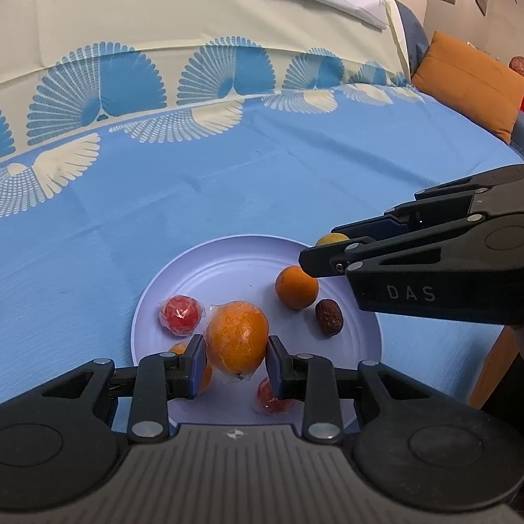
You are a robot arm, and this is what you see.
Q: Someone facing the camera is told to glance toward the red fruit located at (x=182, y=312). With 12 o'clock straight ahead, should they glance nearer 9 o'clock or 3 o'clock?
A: 3 o'clock
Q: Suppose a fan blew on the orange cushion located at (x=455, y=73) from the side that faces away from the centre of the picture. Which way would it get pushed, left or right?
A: left
